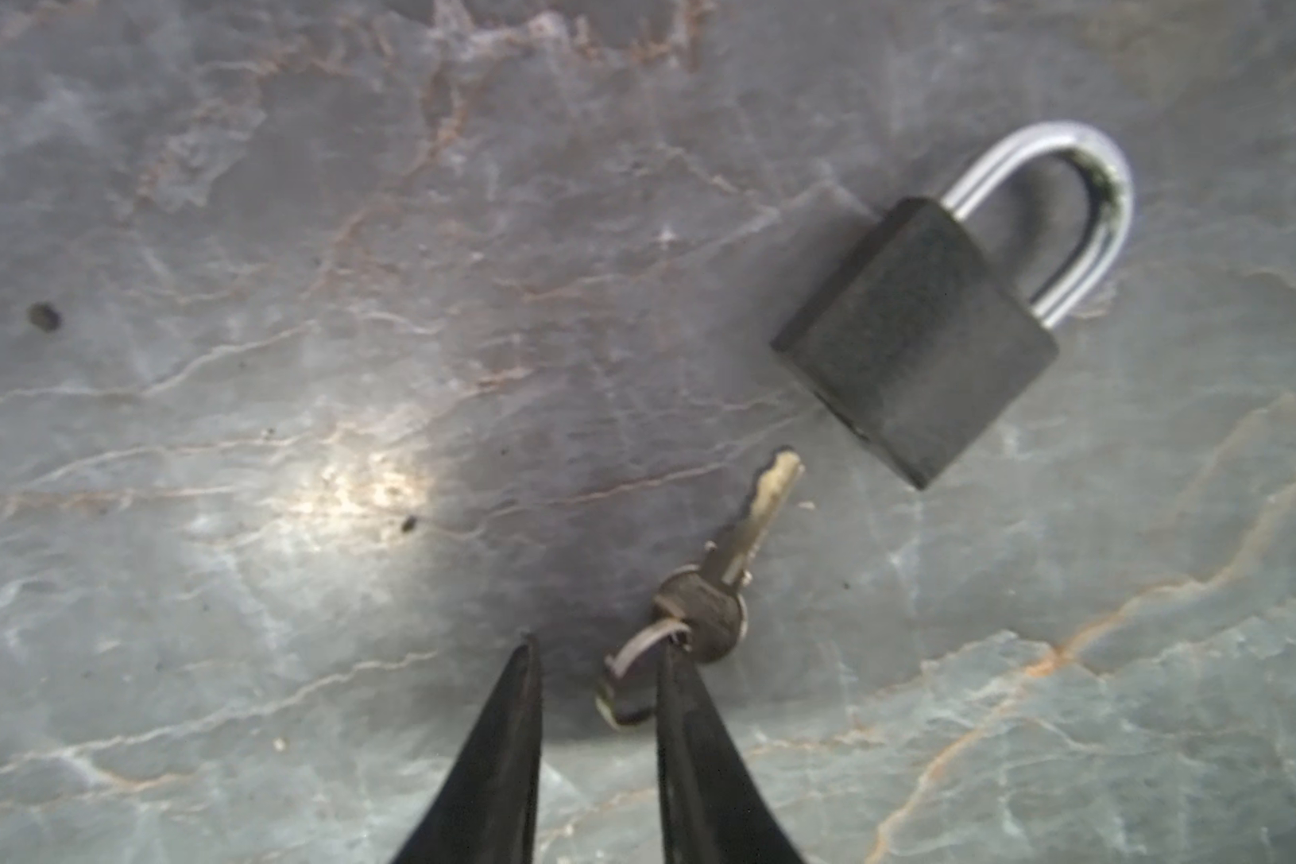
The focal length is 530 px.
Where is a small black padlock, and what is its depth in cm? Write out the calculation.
Pixel: (916, 342)
Opposite edges: (899, 203), (1054, 358)
Size in pixels = √((1054 - 899)² + (358 - 203)²) = 219 px
Actual size ≈ 3.2 cm
Depth = focal length × actual size / size in pixels = 530 × 3.2 / 219 = 7.7 cm
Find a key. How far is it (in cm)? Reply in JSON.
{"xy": [698, 597], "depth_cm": 9.7}
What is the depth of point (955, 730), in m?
0.108
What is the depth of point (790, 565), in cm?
9.7
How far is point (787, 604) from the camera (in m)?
0.099
